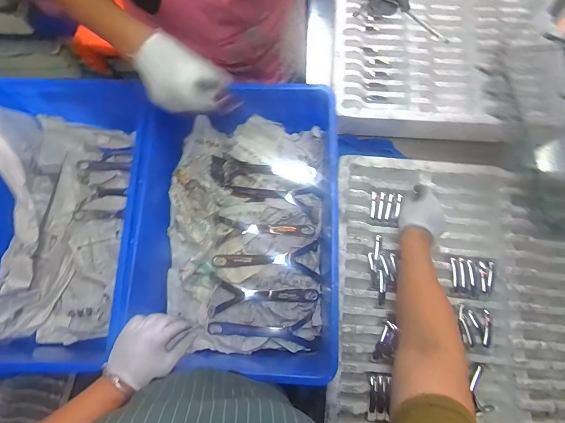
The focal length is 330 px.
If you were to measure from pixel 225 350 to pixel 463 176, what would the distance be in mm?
619

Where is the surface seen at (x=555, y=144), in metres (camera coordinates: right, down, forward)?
(0.666, -0.163, 0.801)

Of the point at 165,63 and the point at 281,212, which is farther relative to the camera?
the point at 281,212

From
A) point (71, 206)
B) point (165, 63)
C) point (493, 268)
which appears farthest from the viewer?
point (71, 206)

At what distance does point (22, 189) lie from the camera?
0.65 m

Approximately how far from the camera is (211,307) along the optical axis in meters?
0.66

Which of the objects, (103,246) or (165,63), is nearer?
(165,63)

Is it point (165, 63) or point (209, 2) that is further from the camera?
point (209, 2)

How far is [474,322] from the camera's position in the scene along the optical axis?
64.5 centimetres

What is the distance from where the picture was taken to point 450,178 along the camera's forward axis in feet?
2.44

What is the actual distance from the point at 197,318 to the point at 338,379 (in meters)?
0.29

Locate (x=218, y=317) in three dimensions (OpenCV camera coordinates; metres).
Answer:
(-0.127, 0.212, 0.655)

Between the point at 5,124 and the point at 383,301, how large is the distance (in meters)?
0.84

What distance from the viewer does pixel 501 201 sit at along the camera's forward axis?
0.68 m

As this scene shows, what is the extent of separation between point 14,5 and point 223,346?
5.094 feet

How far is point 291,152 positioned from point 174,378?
19.35 inches

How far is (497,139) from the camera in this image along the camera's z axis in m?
0.72

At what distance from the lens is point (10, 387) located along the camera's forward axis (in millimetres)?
841

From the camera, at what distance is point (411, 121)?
738 mm

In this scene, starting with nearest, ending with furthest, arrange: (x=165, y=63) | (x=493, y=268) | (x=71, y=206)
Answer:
(x=165, y=63) → (x=493, y=268) → (x=71, y=206)

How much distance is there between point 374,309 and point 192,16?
2.079 ft

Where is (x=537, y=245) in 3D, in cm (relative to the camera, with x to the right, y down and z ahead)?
(49.6, 6.6, 63.9)

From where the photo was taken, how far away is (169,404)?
12.79 inches
